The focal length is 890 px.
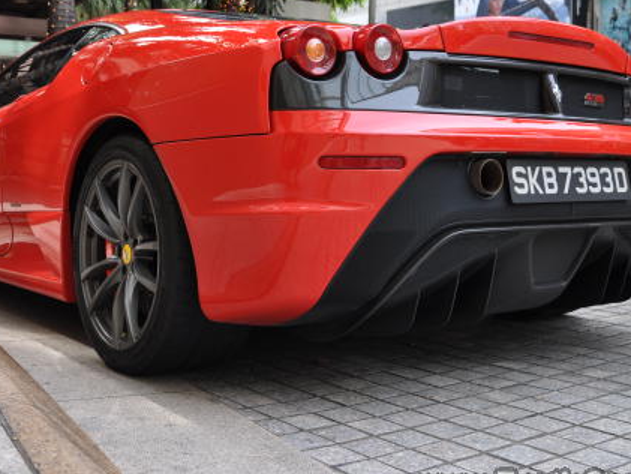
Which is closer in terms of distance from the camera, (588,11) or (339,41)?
(339,41)

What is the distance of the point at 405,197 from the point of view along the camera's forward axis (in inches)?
104

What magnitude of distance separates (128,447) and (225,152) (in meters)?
0.90

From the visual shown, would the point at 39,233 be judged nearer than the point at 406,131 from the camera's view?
No

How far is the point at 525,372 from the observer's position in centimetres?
329

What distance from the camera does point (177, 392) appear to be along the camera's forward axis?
2966 millimetres

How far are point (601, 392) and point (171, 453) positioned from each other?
1.51 m

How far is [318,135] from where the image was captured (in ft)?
8.34

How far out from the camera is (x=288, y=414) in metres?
2.78

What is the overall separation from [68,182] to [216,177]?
995 millimetres

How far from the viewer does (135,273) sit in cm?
308

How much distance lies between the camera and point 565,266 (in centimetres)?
317

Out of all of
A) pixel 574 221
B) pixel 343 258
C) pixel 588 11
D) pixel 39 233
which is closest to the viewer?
pixel 343 258

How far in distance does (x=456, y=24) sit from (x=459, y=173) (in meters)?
0.49

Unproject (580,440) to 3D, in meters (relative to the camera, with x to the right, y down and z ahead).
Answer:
(0.75, 0.57, 2.54)

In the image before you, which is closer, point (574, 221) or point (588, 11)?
point (574, 221)

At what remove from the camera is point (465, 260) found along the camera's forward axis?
2.82 m

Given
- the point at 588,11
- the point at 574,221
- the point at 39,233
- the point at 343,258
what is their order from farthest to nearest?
the point at 588,11 → the point at 39,233 → the point at 574,221 → the point at 343,258

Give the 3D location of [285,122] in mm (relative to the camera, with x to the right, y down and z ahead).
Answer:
(-87, -332, 2561)

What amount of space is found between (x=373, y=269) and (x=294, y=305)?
0.26 metres

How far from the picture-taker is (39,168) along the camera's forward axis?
3649mm

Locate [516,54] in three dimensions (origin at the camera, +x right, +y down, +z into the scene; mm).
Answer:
(678, -615, 2995)

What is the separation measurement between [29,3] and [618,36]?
27.5 m
